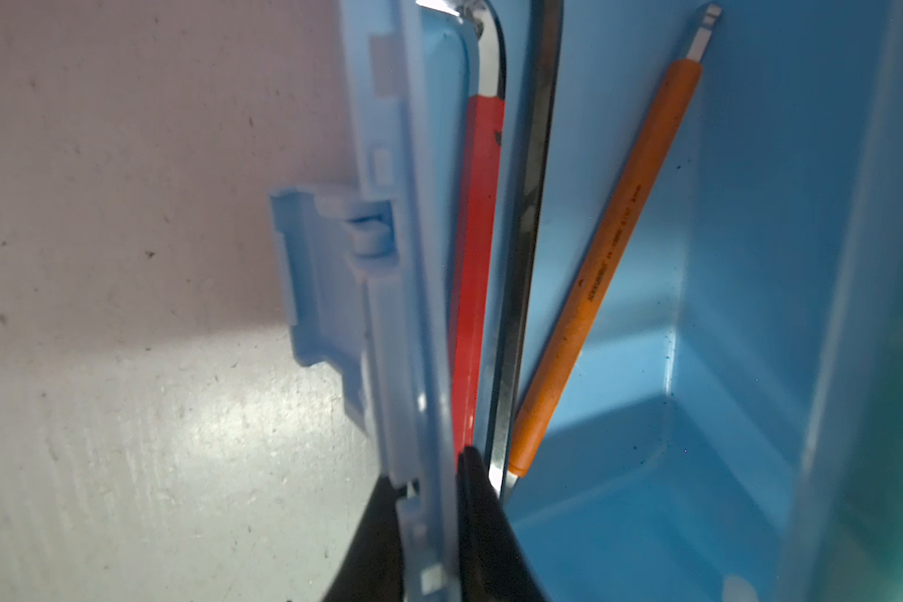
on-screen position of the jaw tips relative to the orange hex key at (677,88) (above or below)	below
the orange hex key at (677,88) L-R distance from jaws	9 centimetres right
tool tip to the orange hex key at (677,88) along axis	9 centimetres
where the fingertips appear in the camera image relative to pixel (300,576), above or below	above
